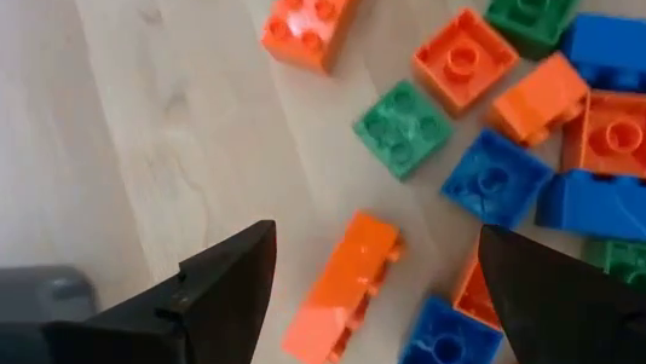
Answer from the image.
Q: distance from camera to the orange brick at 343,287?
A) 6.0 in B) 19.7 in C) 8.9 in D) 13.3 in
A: A)
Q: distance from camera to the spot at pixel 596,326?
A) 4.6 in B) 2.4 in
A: B)
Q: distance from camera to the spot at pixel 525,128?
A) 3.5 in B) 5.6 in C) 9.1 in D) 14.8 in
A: B)
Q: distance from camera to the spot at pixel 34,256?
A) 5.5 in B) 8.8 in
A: B)
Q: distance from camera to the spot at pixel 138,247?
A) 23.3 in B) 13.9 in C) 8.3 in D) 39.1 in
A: C)
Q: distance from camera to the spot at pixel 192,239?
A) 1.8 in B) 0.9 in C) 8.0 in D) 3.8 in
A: C)
